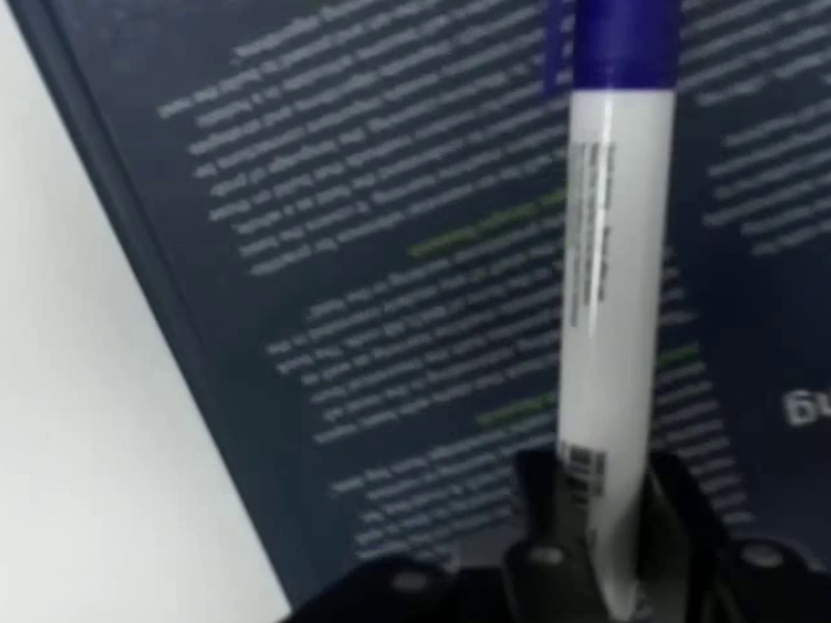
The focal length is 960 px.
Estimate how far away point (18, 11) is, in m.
0.18
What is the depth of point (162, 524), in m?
0.26
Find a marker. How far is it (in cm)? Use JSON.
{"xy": [627, 12], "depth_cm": 13.5}
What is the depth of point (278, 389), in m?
0.20
